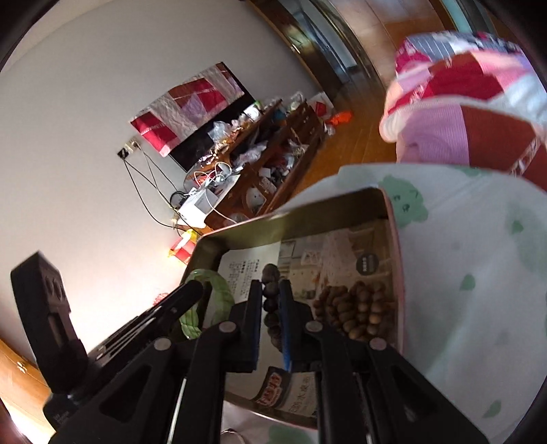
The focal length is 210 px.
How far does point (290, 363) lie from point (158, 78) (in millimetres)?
1853

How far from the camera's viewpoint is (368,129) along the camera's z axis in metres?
1.44

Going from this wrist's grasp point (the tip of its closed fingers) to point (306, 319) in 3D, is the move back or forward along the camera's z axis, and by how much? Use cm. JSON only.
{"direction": "back", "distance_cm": 4.9}

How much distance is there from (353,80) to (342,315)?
4.00m

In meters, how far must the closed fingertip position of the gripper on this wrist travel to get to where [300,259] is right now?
0.07

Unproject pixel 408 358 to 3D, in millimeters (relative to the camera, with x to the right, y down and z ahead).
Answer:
(85, 75, 88)

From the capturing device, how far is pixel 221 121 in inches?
50.62

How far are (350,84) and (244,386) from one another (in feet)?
12.52

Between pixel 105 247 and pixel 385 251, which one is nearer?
pixel 385 251

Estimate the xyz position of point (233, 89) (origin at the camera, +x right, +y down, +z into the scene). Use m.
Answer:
(-0.267, -1.159, 1.393)

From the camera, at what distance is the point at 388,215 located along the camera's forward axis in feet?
0.35

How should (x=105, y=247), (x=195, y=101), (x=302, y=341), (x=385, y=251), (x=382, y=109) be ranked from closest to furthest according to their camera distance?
(x=302, y=341) < (x=385, y=251) < (x=105, y=247) < (x=195, y=101) < (x=382, y=109)

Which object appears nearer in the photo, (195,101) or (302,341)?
(302,341)

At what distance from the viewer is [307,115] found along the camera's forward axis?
1568mm

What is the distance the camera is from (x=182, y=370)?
0.06m

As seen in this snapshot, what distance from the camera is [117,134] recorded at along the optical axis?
1.03 m

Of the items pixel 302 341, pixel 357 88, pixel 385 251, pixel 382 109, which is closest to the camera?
pixel 302 341

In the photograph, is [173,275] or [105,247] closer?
[105,247]

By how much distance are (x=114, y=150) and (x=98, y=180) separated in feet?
0.74

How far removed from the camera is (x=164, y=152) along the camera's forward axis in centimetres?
110.8

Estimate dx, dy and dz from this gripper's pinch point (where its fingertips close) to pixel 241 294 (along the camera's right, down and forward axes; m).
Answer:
(-0.027, 0.026, 0.077)

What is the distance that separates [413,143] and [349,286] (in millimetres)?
321

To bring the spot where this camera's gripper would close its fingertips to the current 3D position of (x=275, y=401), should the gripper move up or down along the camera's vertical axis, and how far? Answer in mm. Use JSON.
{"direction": "down", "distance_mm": 83}

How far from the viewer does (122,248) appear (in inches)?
45.26

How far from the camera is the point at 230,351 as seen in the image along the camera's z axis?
0.06m

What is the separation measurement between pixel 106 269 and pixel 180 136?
3.297ft

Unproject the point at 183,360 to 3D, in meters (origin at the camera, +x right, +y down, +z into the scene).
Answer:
(-0.030, 0.045, 0.060)
